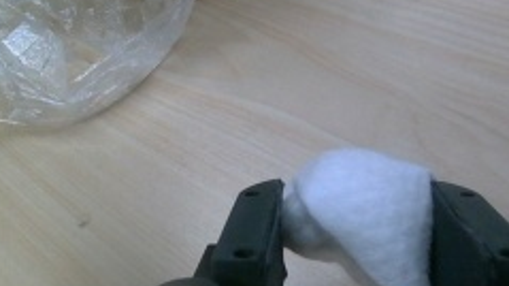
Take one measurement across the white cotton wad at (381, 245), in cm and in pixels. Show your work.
True size ≈ 2.5 cm
Edge pixels: (302, 254), (431, 241)
Size in pixels = sqrt((431 - 302)^2 + (254 - 241)^2) = 130 px
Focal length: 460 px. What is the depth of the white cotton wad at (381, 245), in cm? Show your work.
Depth = focal length * true size / size in pixels = 460 * 2.5 / 130 = 8.8 cm
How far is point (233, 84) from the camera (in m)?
0.205
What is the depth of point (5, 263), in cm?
17.5
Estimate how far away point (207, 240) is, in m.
0.163
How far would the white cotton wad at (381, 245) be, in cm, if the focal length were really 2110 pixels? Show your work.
Depth = focal length * true size / size in pixels = 2110 * 2.5 / 130 = 40.6 cm
